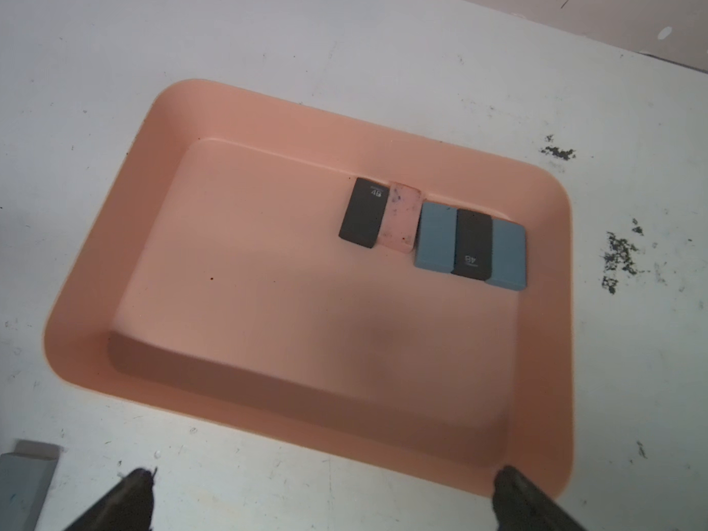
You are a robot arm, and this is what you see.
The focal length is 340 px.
Real-world size check: the black rectangular eraser at pixel column 370, row 194 or the salmon-pink storage box at pixel column 224, row 315, which is smaller? black rectangular eraser
Is the salmon-pink storage box at pixel column 224, row 315 on the right-hand or left-hand side of the pink rubber eraser at pixel column 400, row 220 in this picture? left
In terms of the image's left and right, which way does the black rectangular eraser at pixel column 370, row 194 go to reach the salmon-pink storage box at pixel column 224, row 315? left
On screen, relative to the salmon-pink storage box at pixel column 224, row 315, is the black rectangular eraser at pixel column 370, row 194 up or down? up
Judging by the image, which way, down or up, should the salmon-pink storage box at pixel column 224, row 315 go to reach the pink rubber eraser at pixel column 400, row 220? up
